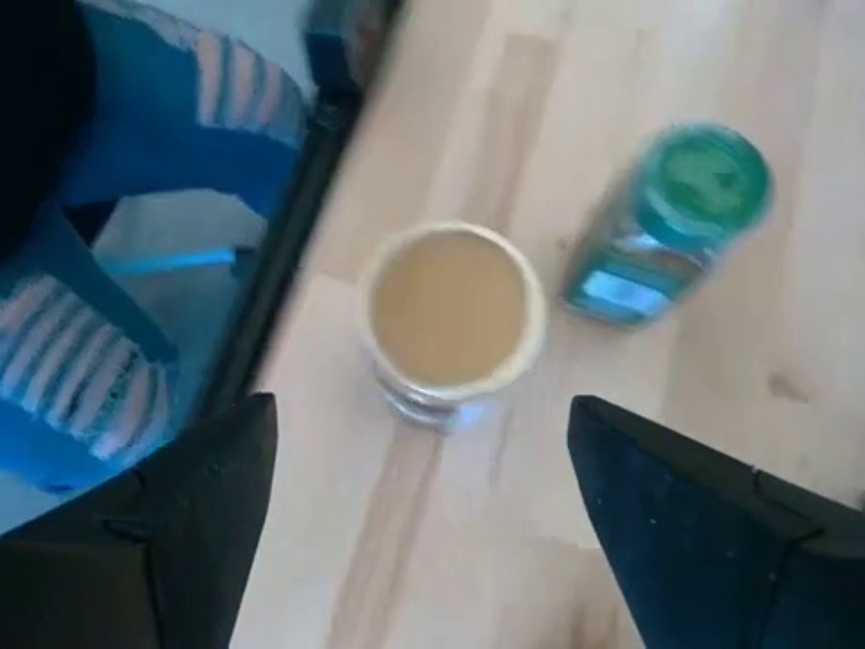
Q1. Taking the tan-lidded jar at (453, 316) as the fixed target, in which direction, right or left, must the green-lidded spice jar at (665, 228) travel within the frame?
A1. left

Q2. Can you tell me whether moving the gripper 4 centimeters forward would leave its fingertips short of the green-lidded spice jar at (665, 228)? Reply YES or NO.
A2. YES

